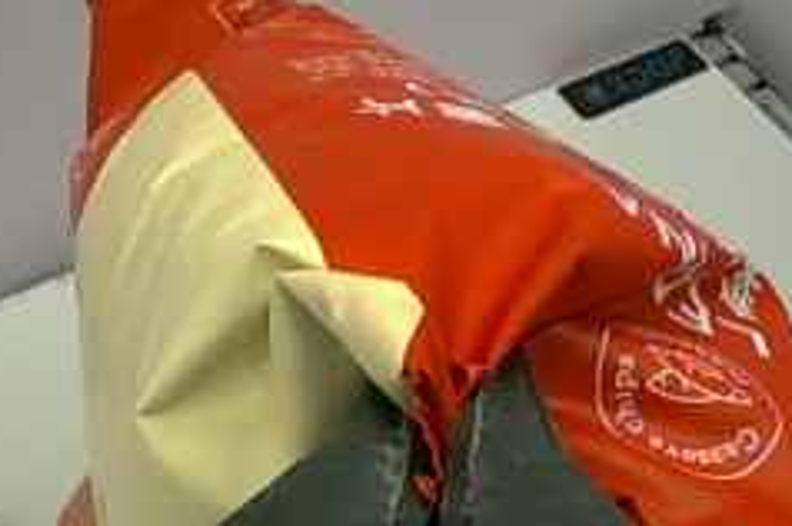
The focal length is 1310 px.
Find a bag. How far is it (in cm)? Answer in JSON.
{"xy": [317, 224], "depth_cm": 14.6}
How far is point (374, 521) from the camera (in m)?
0.092
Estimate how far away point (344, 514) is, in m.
0.093
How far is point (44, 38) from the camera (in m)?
0.601
